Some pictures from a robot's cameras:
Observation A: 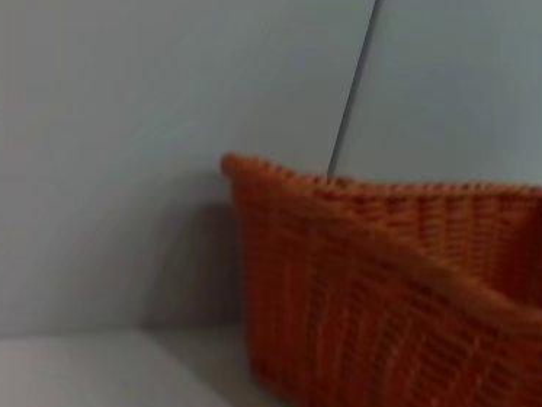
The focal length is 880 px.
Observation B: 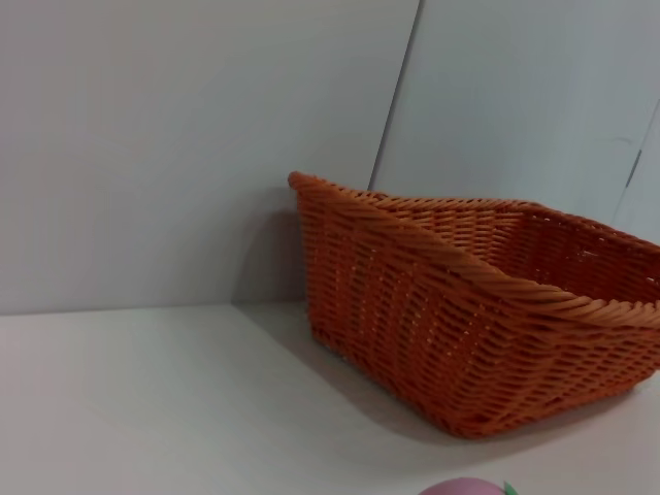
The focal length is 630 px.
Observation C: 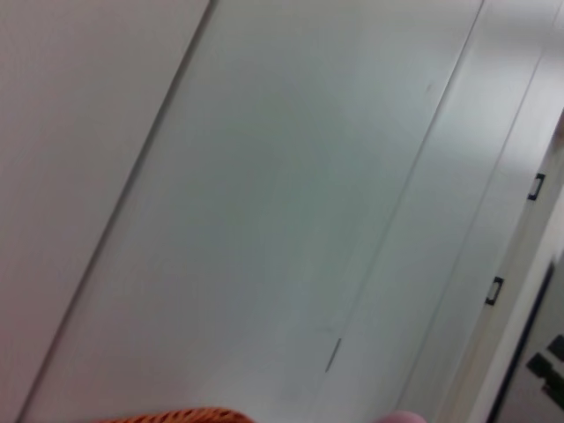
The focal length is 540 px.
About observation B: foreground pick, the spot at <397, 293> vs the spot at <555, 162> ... the spot at <397, 293>
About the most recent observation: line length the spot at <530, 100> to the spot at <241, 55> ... 613 mm
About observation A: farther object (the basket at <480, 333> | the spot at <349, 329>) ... the spot at <349, 329>
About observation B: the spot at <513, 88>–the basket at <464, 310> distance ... 299 mm
